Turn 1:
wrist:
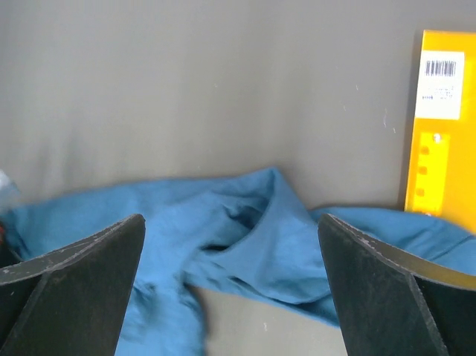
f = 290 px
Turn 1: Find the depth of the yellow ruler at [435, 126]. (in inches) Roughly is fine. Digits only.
13

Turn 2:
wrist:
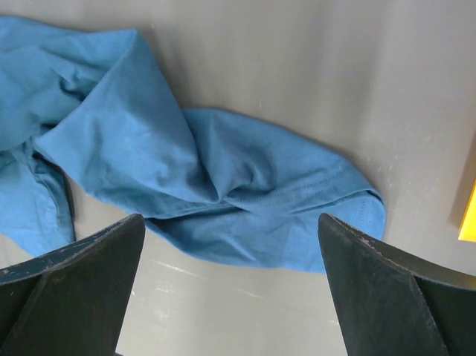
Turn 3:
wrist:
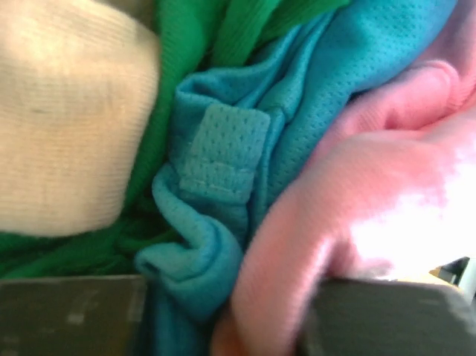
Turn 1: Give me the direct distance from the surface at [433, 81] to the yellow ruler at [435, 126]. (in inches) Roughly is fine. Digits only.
2

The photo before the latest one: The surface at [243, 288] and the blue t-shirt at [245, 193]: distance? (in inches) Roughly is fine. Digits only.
4

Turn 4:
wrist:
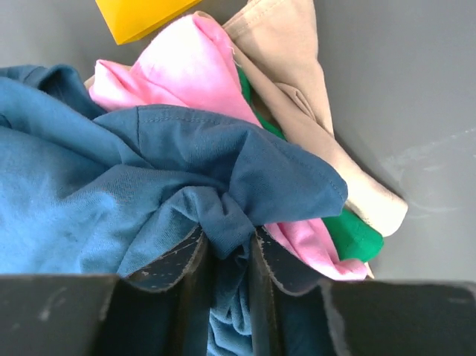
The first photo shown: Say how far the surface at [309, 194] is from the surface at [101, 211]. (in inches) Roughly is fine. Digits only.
11

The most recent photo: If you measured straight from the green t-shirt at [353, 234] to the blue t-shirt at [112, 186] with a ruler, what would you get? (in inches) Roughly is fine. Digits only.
6

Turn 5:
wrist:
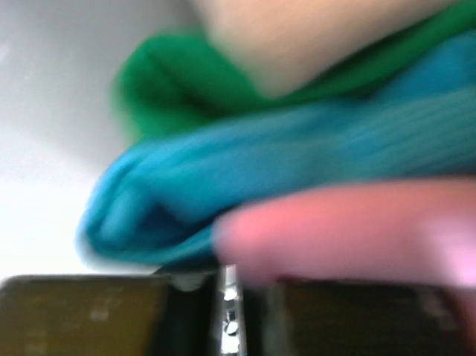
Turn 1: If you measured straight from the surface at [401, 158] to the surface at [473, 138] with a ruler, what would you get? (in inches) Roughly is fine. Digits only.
3

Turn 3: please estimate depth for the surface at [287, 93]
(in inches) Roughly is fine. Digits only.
3

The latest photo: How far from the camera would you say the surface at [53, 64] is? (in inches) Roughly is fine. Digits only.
3

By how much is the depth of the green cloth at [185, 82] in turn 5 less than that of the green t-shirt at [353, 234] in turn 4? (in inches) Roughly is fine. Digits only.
4

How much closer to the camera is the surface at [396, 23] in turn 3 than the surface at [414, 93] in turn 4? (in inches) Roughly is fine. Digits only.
3

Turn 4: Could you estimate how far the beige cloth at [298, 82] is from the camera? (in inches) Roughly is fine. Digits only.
6

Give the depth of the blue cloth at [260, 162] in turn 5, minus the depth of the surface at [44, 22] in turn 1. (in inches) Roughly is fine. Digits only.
-15

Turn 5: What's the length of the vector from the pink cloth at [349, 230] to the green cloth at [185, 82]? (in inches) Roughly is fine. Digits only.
2

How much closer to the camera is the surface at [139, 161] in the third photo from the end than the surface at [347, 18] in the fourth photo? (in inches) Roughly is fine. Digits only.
3

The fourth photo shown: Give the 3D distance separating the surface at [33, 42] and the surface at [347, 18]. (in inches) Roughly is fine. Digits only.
10

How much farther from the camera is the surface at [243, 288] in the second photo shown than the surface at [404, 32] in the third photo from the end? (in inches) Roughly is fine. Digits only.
9

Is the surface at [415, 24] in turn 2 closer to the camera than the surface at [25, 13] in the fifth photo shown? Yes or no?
No

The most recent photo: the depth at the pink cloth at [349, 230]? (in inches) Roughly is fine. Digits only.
2

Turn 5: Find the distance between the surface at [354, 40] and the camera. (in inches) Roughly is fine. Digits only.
3

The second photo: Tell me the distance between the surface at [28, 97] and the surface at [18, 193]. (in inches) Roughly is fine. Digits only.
6

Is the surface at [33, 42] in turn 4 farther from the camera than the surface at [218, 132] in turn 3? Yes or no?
Yes

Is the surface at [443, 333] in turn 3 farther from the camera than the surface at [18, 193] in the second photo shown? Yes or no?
No

